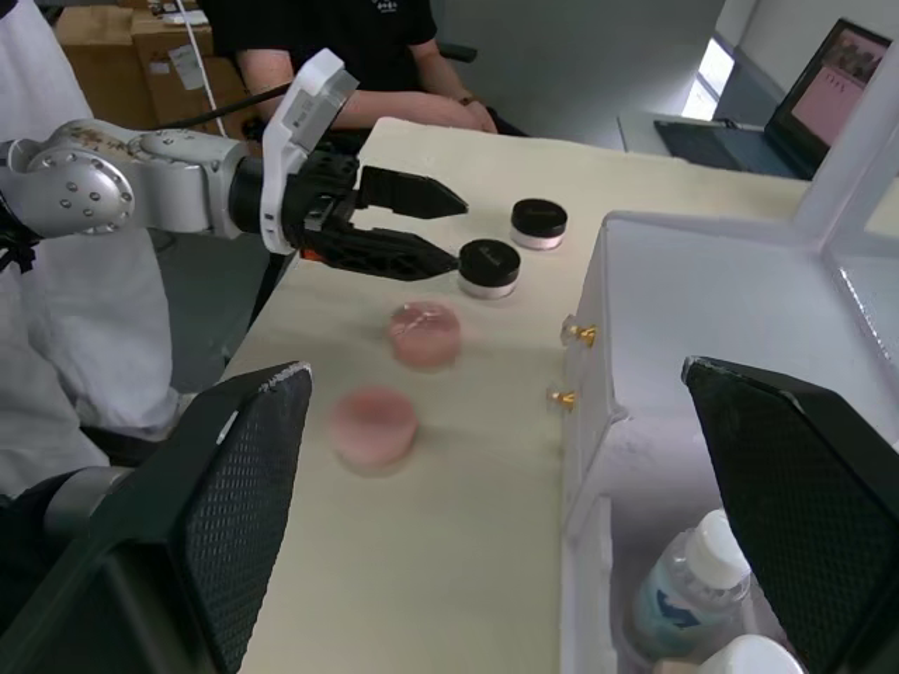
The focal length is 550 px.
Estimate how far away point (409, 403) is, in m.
0.368
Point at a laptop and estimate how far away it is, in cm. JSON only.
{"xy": [840, 73], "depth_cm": 95.1}
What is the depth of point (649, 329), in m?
0.265
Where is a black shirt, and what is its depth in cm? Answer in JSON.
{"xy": [370, 34], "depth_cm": 99.9}
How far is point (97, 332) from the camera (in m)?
0.887
